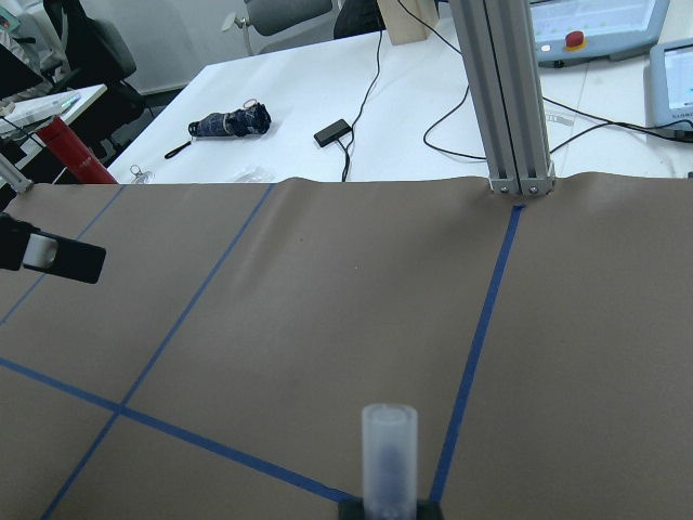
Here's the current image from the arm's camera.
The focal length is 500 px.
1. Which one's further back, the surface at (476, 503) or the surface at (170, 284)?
surface at (170, 284)
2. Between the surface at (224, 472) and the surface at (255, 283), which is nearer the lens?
surface at (224, 472)
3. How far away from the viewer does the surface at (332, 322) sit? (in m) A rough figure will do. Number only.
0.57
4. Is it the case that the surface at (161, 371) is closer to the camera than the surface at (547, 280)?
Nope.
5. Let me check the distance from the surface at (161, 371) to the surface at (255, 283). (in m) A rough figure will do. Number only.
0.16
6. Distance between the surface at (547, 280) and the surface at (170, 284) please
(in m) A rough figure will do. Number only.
0.52
